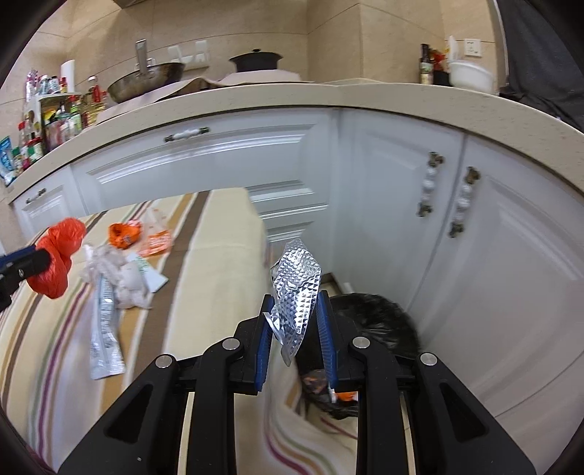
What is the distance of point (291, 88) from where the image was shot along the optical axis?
46.2cm

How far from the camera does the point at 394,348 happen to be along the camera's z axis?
42.7 cm

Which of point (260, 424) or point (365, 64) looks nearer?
point (260, 424)

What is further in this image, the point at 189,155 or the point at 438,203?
the point at 189,155

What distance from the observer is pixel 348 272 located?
2.501 ft

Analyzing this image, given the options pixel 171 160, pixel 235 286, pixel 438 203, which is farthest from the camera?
pixel 171 160

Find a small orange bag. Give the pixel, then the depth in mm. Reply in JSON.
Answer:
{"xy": [124, 234], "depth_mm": 261}

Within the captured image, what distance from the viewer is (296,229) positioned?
0.749 m

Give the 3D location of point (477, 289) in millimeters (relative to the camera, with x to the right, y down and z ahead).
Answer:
(299, 72, 272)

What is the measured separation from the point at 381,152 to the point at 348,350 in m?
0.487

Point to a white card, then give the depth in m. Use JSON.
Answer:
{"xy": [152, 276], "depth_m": 0.218}

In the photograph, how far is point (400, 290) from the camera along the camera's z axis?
0.488 meters

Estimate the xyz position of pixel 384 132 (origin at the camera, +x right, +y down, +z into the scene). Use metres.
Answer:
(0.197, -0.249, 0.419)

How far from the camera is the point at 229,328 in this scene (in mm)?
174

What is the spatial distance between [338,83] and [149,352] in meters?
0.930

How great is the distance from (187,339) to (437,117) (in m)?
0.425

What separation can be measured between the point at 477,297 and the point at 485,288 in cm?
2.4

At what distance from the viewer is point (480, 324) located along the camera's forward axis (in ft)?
0.869

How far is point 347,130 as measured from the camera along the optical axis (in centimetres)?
55.8
